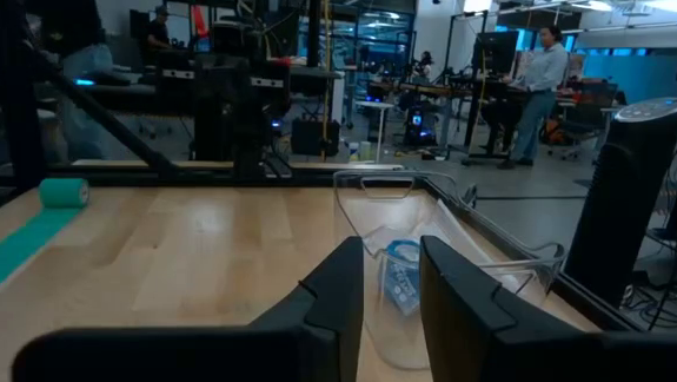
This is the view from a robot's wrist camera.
I'm checking: the point at column 71, row 189 further than 1 ft from the camera?
A) Yes
B) No
=> A
In this picture, how far from the camera is the point at column 115, row 237?
A) 1.7 ft
B) 1.0 ft
=> A
How do the point at column 576, row 162 and the point at column 400, row 219 compare, which is closer to the camera?
A) the point at column 576, row 162
B) the point at column 400, row 219
=> B
For the log: distance between the point at column 462, row 130 and the point at column 606, row 34?
A) 15.8 ft
B) 7.8 ft
=> B
I'd like the distance from the camera to the point at column 606, row 34.
A) 115.4 ft
B) 60.5 ft
C) 16.6 ft
D) 31.7 ft
=> C
